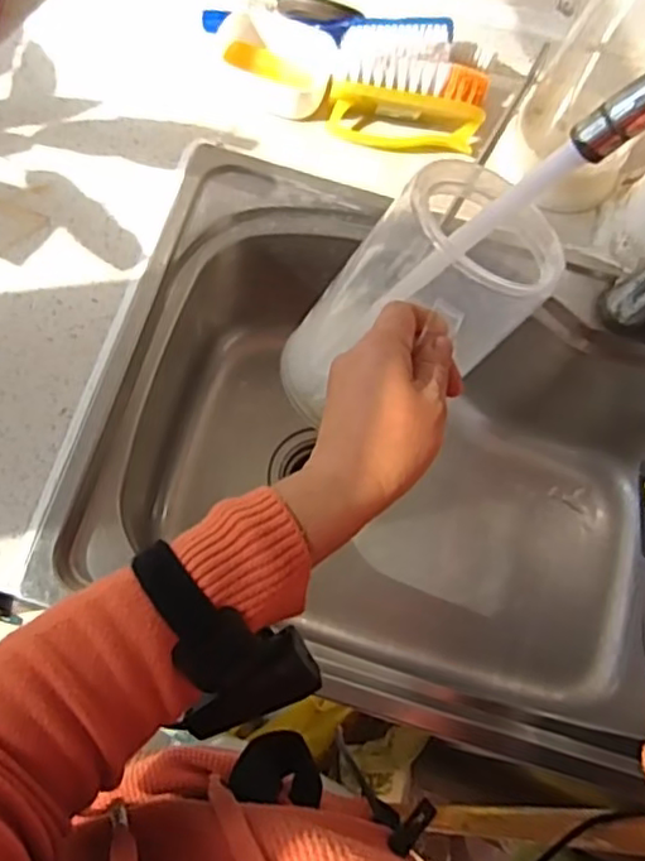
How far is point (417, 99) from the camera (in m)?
0.623
